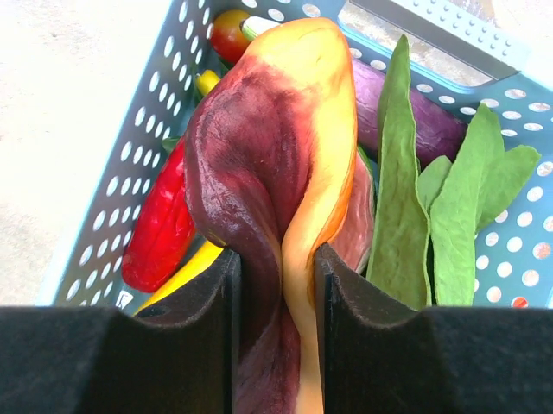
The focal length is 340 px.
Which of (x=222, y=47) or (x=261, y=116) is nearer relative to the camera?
(x=261, y=116)

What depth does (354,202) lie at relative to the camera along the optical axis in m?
0.173

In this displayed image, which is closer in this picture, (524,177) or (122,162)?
(122,162)

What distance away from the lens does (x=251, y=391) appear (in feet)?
0.417

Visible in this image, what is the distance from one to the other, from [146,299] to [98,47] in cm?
14.7

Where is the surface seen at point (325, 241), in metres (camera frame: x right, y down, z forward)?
(0.017, 0.012, 0.134)

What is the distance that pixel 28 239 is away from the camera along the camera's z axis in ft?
0.633

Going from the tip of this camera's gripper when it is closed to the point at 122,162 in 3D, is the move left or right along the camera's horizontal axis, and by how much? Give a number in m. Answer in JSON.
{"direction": "left", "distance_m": 0.061}

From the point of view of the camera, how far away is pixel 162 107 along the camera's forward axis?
0.150m

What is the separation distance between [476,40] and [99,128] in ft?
0.639

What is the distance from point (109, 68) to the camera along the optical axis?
19.2 cm

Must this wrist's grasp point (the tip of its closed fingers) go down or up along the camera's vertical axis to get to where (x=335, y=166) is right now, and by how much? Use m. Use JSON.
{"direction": "up", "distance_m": 0.033}

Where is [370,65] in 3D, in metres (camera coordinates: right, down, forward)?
(0.046, -0.076, 0.176)

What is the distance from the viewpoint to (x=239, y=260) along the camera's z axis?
0.125 m

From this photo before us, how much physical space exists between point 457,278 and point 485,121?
82mm

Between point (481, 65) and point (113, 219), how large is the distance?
174 mm

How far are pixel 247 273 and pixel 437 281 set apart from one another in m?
0.086

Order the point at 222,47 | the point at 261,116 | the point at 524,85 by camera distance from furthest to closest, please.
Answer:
the point at 222,47
the point at 524,85
the point at 261,116

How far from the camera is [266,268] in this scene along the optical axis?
122 mm

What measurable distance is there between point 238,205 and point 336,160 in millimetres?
41

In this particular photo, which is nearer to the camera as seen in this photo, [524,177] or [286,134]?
[286,134]

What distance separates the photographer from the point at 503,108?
17.0 centimetres

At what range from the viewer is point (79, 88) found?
0.625ft

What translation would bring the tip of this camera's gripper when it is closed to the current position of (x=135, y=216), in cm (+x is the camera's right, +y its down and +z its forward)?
(-7.5, -1.4, 2.5)

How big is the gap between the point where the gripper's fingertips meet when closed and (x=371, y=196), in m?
0.063

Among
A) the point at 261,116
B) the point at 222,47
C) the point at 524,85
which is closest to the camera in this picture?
the point at 261,116

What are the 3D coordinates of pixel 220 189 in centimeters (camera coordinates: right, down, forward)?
(-2.2, -0.8, 11.9)
